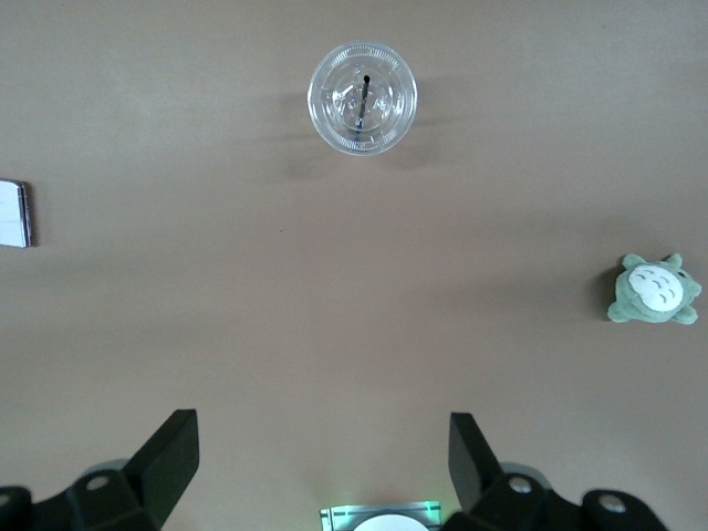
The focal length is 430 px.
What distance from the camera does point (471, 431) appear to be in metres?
0.130

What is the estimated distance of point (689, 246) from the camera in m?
0.567

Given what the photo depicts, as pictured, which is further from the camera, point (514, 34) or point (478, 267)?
point (478, 267)

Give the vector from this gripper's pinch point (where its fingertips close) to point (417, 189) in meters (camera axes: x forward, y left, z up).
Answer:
(0.385, -0.089, 0.159)

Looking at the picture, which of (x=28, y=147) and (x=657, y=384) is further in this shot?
(x=657, y=384)

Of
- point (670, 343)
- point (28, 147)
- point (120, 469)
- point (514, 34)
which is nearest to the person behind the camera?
point (120, 469)

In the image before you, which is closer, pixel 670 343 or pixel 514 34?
pixel 514 34

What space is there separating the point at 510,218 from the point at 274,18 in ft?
1.241

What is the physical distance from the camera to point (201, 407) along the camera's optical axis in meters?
0.643

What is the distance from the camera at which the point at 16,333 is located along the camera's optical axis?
61.0cm

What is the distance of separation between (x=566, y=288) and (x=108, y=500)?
1.960ft

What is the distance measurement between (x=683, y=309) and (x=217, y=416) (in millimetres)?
654

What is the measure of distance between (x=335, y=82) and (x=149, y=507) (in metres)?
0.352

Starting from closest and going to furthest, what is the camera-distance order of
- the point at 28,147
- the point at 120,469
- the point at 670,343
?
the point at 120,469
the point at 28,147
the point at 670,343

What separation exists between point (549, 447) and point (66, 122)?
32.10 inches

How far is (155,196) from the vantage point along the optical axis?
0.553 meters

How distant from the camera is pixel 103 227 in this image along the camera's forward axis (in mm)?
565

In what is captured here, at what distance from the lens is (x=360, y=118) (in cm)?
39.0

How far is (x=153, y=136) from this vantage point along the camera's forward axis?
1.746 ft

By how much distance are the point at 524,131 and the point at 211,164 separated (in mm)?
394

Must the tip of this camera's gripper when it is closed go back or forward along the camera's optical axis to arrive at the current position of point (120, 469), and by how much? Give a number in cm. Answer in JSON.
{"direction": "back", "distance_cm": 5.1}

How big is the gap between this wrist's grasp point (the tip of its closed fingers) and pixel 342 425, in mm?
519

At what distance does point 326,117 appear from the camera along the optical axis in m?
0.390

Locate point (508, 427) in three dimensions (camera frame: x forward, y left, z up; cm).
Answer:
(65.0, -23.1, -24.5)

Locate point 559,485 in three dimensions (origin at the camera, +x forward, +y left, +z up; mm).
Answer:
(680, -325, -350)

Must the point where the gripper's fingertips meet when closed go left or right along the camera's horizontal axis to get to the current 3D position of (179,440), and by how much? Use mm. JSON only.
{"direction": "left", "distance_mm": 45}

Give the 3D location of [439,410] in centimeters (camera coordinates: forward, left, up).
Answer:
(64.2, -12.5, -21.6)
